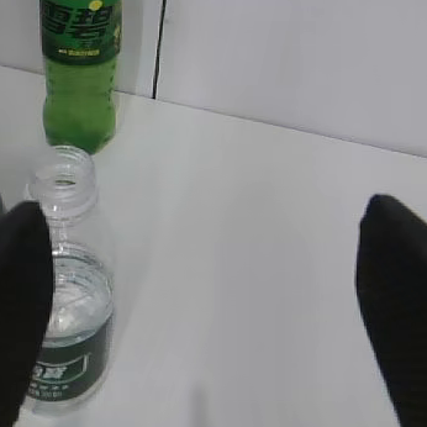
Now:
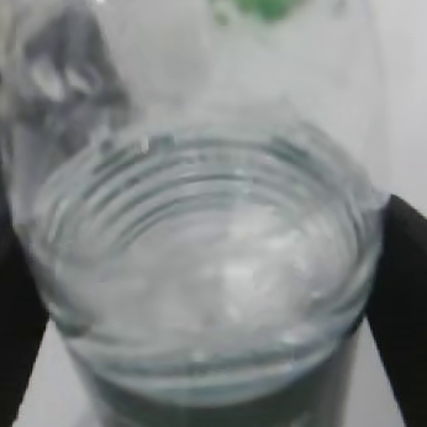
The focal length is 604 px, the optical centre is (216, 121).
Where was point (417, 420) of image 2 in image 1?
on the gripper
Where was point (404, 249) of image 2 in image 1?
on the gripper
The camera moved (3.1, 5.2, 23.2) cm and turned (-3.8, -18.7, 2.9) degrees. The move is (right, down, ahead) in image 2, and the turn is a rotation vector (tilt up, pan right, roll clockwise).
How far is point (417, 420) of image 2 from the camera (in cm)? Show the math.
In image 1: it moves with the camera, so can't triangulate
Estimated depth ≈ 9.8 cm
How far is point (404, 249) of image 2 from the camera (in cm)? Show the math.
In image 1: it moves with the camera, so can't triangulate
Estimated depth ≈ 10.0 cm
